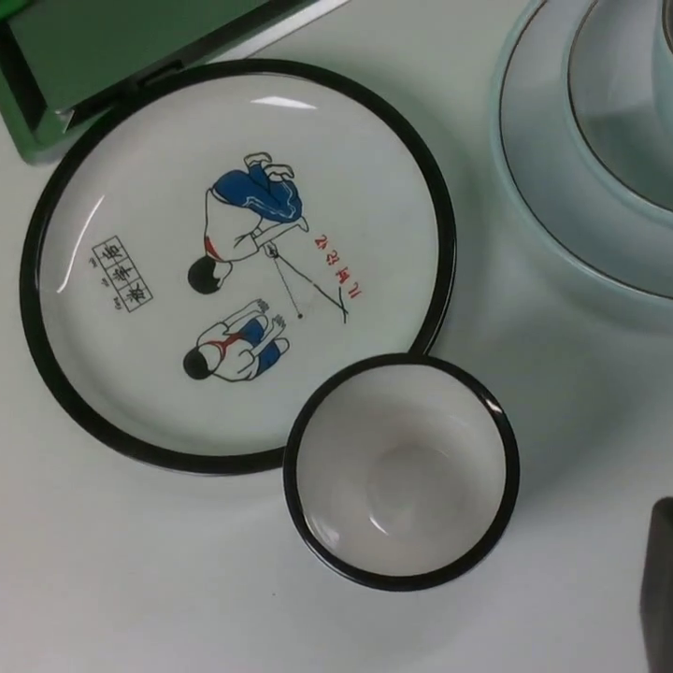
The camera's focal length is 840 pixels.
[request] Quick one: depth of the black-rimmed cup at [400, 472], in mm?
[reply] 332
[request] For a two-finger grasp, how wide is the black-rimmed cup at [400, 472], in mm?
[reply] 77
